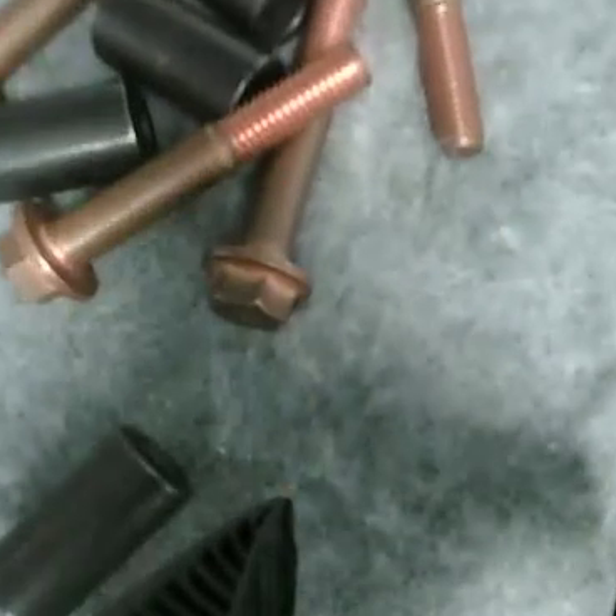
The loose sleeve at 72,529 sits 12.7cm from the camera.
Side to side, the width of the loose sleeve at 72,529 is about 1.7cm.
